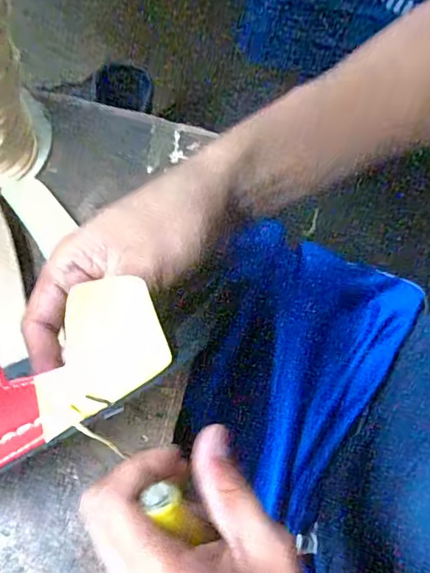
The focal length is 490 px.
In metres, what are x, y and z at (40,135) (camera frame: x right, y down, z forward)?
(-0.130, -0.107, 0.365)

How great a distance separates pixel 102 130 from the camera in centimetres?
38.0

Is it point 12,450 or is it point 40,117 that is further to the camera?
point 40,117

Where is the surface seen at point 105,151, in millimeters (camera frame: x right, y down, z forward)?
(-86, -96, 376)

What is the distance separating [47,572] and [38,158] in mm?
285

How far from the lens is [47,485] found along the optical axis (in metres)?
0.28

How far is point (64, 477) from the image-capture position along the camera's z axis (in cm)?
28.4

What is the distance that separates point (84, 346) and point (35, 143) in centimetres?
20.9

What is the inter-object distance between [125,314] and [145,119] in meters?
0.22

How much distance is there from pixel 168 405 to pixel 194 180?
0.465ft

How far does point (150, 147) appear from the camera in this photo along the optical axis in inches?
14.90

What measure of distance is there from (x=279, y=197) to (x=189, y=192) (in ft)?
0.22

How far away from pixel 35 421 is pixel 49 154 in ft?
0.72

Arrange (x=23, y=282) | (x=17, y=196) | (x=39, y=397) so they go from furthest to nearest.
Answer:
(x=17, y=196)
(x=23, y=282)
(x=39, y=397)

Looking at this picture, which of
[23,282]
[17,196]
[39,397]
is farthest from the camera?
[17,196]

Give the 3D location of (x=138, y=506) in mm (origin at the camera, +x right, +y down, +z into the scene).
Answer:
(-31, 88, 179)

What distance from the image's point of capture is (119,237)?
0.24m

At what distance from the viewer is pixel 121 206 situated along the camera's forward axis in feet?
0.81

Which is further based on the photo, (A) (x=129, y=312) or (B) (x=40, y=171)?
(B) (x=40, y=171)

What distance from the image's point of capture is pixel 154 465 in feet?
0.65

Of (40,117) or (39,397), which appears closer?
(39,397)

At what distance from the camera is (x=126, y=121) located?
15.08 inches

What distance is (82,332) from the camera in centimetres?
21.1
